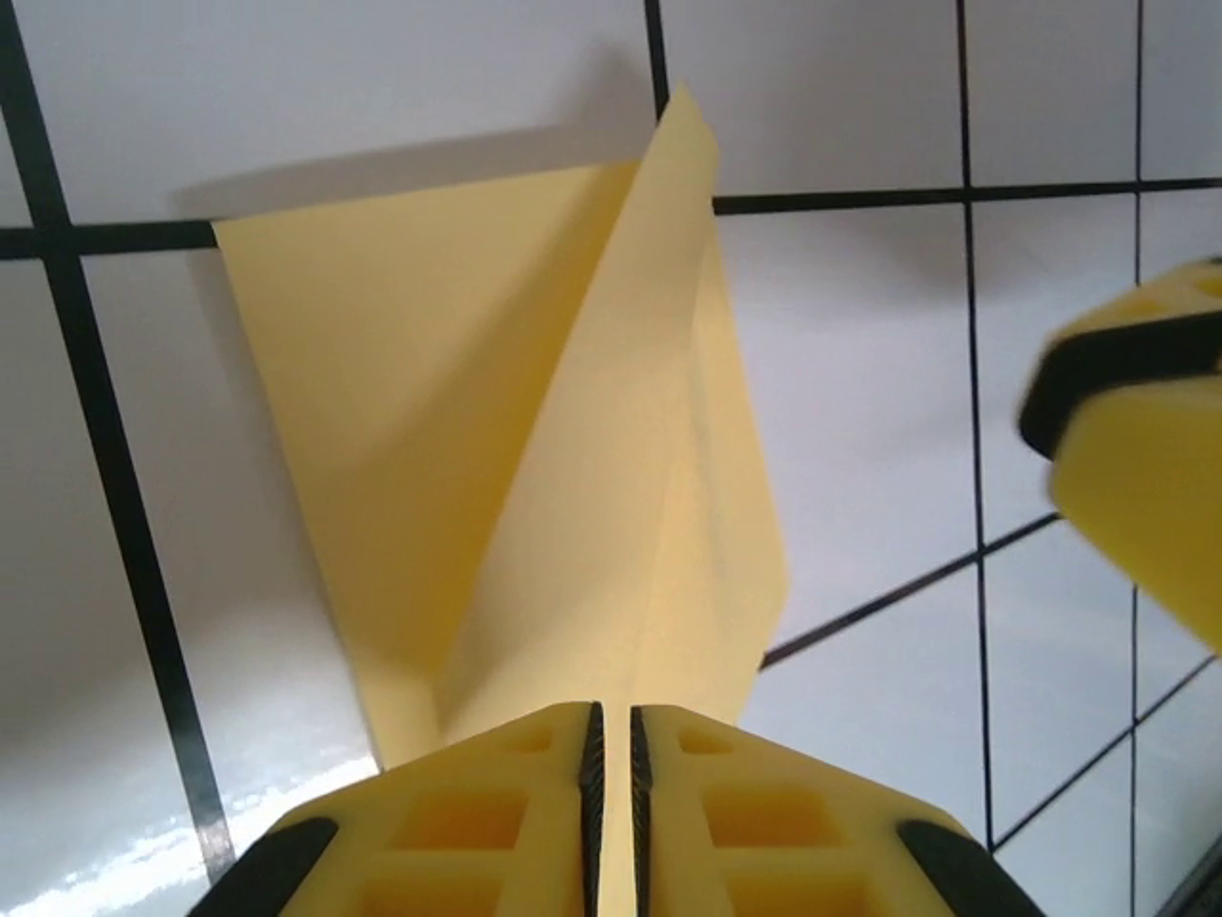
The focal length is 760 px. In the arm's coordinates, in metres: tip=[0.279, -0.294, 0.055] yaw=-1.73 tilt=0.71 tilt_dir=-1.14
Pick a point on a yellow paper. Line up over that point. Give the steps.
Yellow paper: at (499, 362)
Where the gripper would land: (468, 643)
Error right in the picture ~ 0.007 m
Error up in the picture ~ 0.049 m
Picture right, in the arm's axes = (cos(yaw), sin(yaw)) = (cos(-1.73), sin(-1.73)) = (-0.159, -0.987)
Picture up, in the arm's axes = (-sin(yaw), cos(yaw)) = (0.987, -0.159)
Move = error right * picture right + error up * picture up = 0.007 * (-0.159, -0.987) + 0.049 * (0.987, -0.159) = (0.047, -0.015) m
Goal = tip + move = (0.279, -0.294) + (0.047, -0.015) = (0.326, -0.309) m
Length of the move = sqrt(0.047**2 + (-0.015)**2) = 0.049 m
Lined up already (within 0.02 m)? 0.049 >= 0.02, so no
